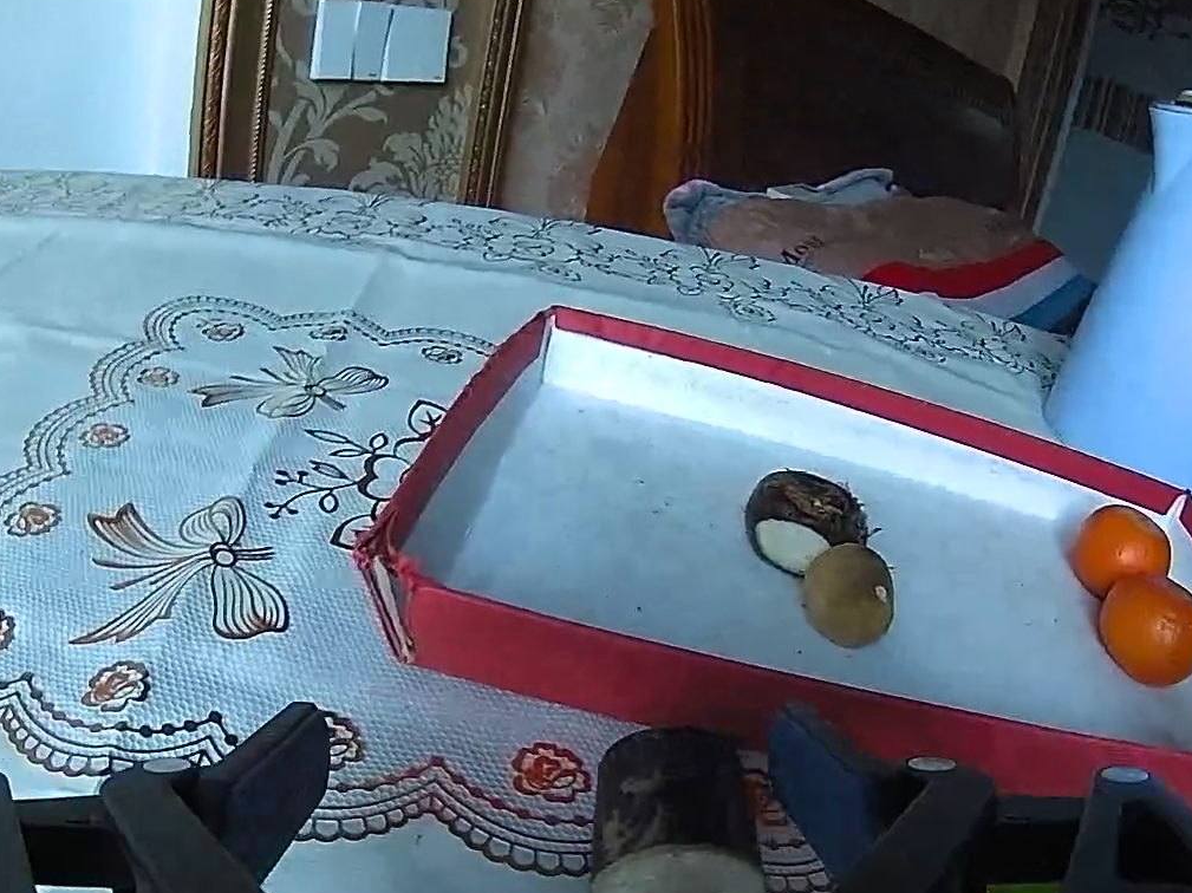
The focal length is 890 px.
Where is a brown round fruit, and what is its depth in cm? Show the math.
Location: (845, 585)
Endpoints: (848, 545), (848, 646)
Size in the image = 646 - 545 = 101 px
Real size ≈ 3.0 cm
Depth = focal length · real size / size in the image = 890 · 3.0 / 101 = 26.4 cm
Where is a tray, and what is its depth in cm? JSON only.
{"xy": [562, 547], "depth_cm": 27.5}
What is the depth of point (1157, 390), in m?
0.40
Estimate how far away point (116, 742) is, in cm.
17.6
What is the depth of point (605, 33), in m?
1.14
